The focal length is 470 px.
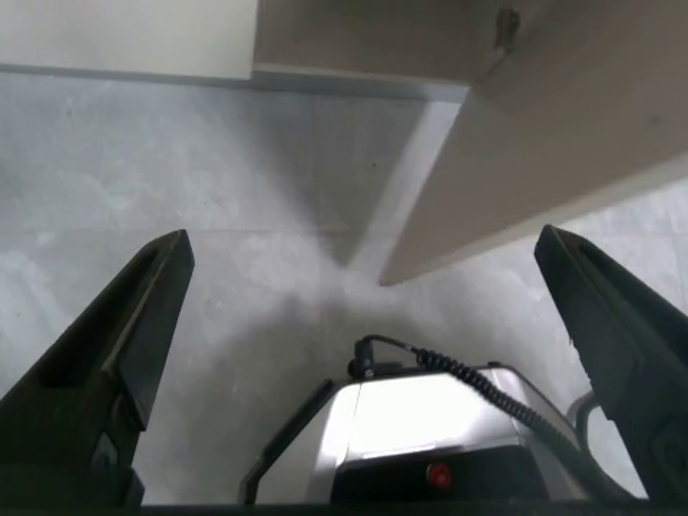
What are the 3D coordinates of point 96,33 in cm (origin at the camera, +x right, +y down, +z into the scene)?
(-31.9, -28.9, 59.5)

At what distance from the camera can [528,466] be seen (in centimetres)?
57.8

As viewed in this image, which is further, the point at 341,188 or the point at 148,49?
the point at 341,188

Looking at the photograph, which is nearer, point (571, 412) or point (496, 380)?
point (496, 380)

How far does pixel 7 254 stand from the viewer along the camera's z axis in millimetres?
689

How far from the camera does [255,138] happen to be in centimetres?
82.5

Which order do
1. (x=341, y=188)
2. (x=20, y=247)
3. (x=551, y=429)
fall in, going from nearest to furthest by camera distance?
(x=551, y=429), (x=20, y=247), (x=341, y=188)

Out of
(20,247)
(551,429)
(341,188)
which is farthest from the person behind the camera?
(341,188)

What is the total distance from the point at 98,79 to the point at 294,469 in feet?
2.263

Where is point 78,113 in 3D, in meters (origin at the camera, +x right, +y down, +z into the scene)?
(-0.435, -0.236, 0.752)

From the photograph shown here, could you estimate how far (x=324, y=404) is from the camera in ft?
1.747

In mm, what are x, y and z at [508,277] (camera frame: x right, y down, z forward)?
(309, 36, 892)

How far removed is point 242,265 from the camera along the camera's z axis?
0.777 m

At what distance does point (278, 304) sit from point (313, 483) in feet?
1.066

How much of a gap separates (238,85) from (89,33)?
272mm

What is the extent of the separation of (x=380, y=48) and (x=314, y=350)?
0.507 m

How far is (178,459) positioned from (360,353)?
34.6 centimetres

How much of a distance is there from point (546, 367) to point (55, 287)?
851mm

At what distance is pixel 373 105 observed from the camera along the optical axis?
89.7 cm

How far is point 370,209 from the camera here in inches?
33.52

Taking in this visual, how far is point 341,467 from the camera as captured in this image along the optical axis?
0.526 meters

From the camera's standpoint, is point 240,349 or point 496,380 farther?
point 240,349

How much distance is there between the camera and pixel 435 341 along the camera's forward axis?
0.828 m
